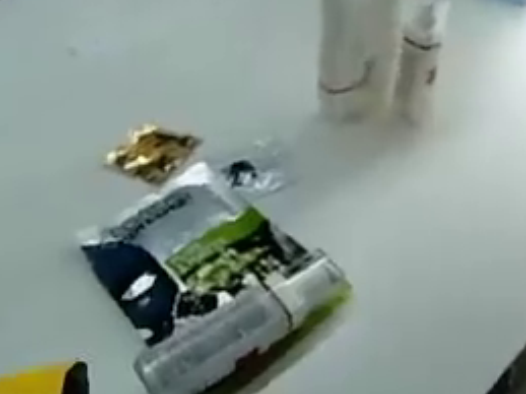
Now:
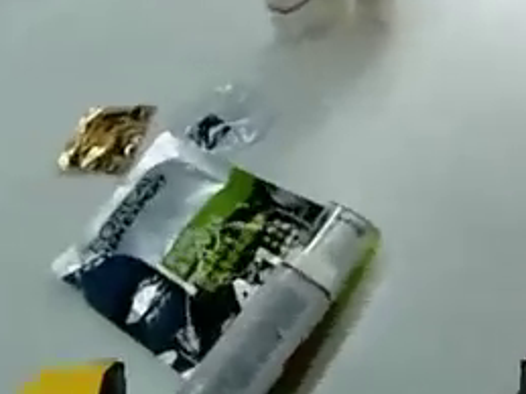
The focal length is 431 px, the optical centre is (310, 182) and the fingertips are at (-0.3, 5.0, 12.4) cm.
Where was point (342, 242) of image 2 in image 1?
[316, 282]
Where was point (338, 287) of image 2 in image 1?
[302, 314]
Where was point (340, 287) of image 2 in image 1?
[304, 315]
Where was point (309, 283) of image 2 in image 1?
[279, 304]
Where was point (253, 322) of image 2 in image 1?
[222, 321]
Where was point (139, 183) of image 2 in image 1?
[168, 195]
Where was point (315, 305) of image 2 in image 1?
[277, 321]
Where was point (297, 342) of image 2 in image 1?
[254, 345]
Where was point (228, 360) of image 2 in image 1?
[192, 343]
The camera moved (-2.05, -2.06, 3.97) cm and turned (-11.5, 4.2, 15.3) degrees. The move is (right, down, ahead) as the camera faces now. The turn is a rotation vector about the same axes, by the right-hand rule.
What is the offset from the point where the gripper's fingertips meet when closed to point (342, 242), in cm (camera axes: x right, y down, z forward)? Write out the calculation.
Match in image 1: (316, 282)
Lens distortion: small
Without the rotation = (316, 282) rotated by (11.5, -4.2, -15.3) degrees = (299, 194)
Parallax in y = 194 - 242 = -48 px
Pixels from centre = 194 - 182 = 12 px
Depth = (focal length * move down - pixels from centre * move ahead) / parallax = (431 * (-2.06) - 12 * 3.97) / (-48) = (-887.86 - 47.64) / (-48) = -935.5 / (-48) = 19.5 cm
Right of the camera = (x - centre x) * depth / focal length = (342 - 310) * 19.5 / 431 = 1.4 cm
Down from the camera = (y - centre y) * depth / focal length = (242 - 182) * 19.5 / 431 = 2.7 cm
Offset = (right, down, depth) - fingertips = (1.4, 2.7, 19.5) - (-0.3, 5.0, 12.4) = (1.7, -2.3, 7.1) cm
Is that point where the fingertips would close? no
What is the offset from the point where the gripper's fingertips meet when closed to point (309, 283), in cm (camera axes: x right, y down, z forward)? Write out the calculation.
Match in image 1: (279, 304)
Lens distortion: small
Without the rotation = (279, 304) rotated by (11.5, -4.2, -15.3) degrees = (270, 224)
Parallax in y = 224 - 283 = -59 px
Pixels from centre = 224 - 182 = 42 px
Depth = (focal length * move down - pixels from centre * move ahead) / parallax = (431 * (-2.06) - 42 * 3.97) / (-59) = (-887.86 - 166.74) / (-59) = -1054.6 / (-59) = 17.9 cm
Right of the camera = (x - centre x) * depth / focal length = (309 - 310) * 17.9 / 431 = 0.0 cm
Down from the camera = (y - centre y) * depth / focal length = (283 - 182) * 17.9 / 431 = 4.2 cm
Offset = (right, down, depth) - fingertips = (0.0, 4.2, 17.9) - (-0.3, 5.0, 12.4) = (0.3, -0.8, 5.5) cm
Is that point where the fingertips would close? no
